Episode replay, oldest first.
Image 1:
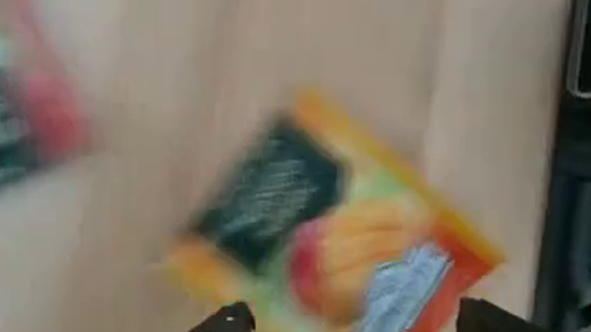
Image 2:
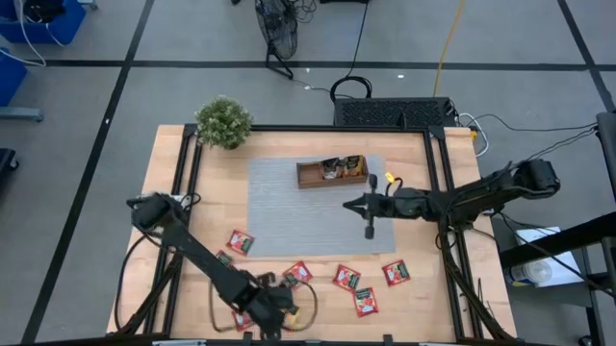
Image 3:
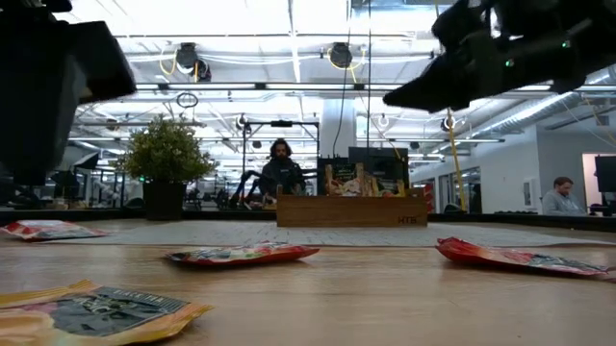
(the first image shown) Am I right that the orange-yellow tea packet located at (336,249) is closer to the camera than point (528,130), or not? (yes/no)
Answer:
Yes.
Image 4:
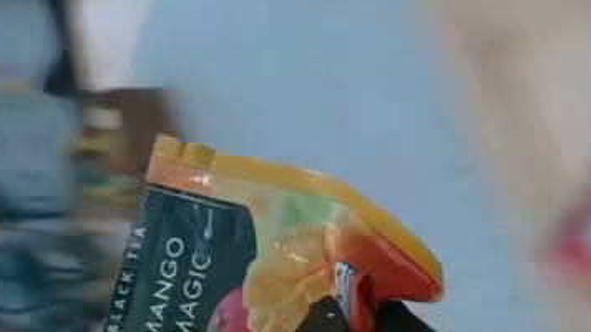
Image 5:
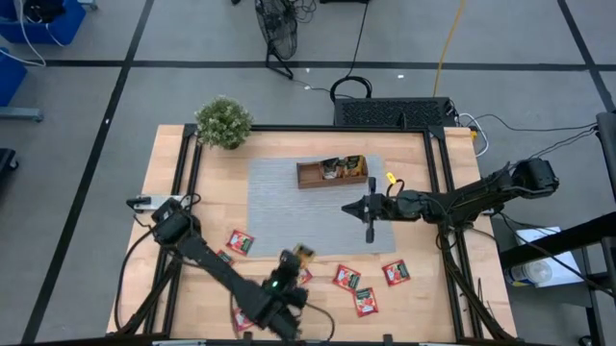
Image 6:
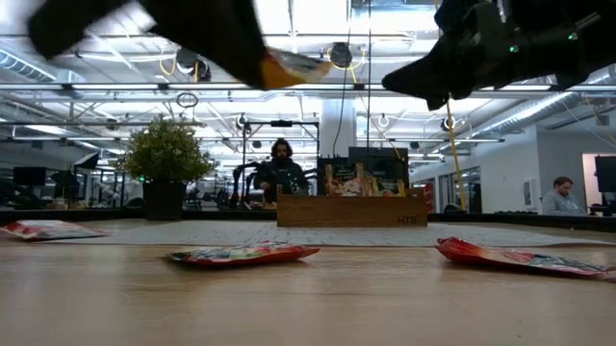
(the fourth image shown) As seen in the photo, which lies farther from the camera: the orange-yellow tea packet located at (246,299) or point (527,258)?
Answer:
Point (527,258).
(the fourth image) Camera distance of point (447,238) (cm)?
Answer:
23.0 centimetres.
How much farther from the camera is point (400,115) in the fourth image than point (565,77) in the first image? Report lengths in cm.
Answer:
7.0 centimetres.
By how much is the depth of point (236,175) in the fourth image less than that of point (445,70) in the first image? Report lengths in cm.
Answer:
4.7 centimetres.
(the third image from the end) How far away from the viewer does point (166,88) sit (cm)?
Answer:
45.1 centimetres.
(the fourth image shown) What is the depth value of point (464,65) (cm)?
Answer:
21.9 centimetres.
